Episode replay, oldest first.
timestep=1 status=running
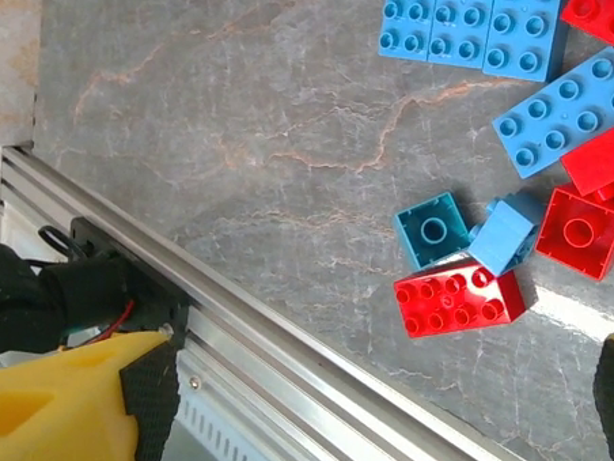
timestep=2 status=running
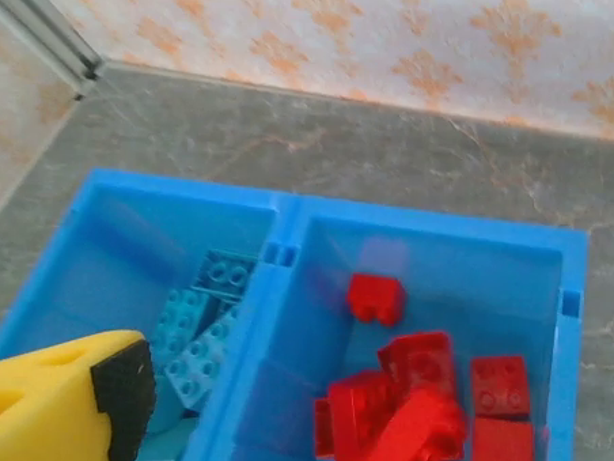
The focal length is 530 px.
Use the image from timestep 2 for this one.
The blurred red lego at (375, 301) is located 25.4 centimetres from the end effector's fingertips.
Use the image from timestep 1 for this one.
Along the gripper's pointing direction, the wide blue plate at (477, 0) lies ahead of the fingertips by 19.5 centimetres.
